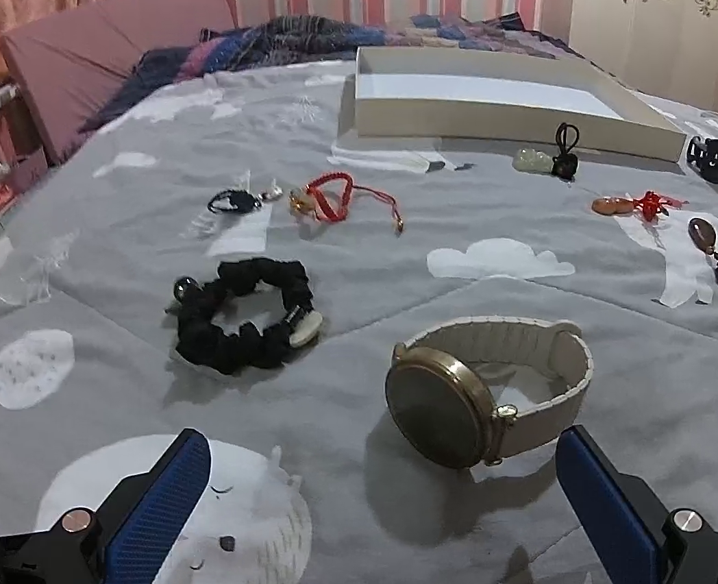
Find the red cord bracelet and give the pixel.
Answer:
(340,199)

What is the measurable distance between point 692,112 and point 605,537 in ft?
2.392

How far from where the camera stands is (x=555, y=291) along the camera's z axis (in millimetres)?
197

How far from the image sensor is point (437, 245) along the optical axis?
0.226m

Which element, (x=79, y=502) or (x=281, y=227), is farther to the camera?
(x=281, y=227)

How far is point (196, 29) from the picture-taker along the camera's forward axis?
205.7 cm

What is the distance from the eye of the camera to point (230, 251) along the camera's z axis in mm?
230

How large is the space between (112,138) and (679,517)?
1.741 ft

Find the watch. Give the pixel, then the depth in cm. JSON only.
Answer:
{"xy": [483, 391], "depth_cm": 11.7}

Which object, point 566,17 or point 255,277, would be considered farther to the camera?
point 566,17

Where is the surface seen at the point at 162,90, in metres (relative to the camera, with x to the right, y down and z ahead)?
(-0.300, -0.308, 0.542)

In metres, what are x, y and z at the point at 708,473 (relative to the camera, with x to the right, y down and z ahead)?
(0.141, 0.072, 0.115)

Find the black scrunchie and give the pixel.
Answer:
[242, 317]

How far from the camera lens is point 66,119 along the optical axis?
1196mm

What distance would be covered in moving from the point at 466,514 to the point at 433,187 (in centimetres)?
20.8

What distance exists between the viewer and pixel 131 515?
0.227 ft

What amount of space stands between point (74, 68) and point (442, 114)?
1643mm

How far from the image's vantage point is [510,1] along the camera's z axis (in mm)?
2313

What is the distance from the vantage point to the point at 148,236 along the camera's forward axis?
24.5 centimetres

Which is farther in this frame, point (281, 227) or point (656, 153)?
point (656, 153)
